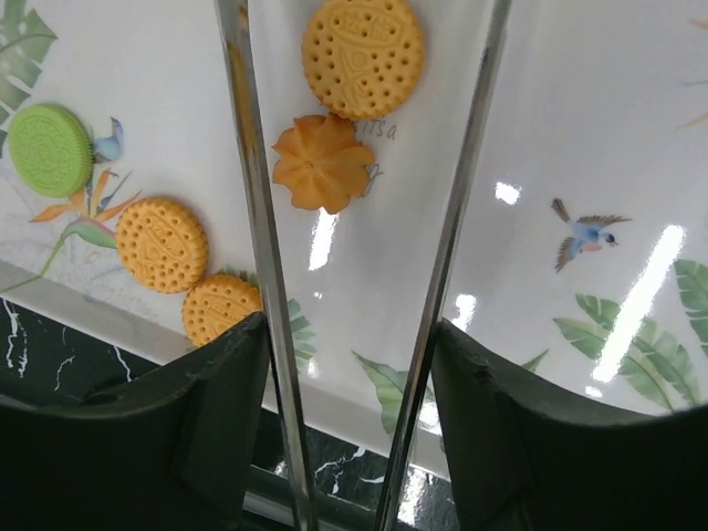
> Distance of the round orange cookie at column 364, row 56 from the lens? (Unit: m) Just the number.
0.163
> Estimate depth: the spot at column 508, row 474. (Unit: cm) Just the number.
7.8
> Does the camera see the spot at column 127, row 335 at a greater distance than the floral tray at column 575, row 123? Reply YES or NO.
YES
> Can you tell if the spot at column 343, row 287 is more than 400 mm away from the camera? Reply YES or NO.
NO
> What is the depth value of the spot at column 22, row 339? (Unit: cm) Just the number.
26.7
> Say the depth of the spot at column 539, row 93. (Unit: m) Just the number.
0.166
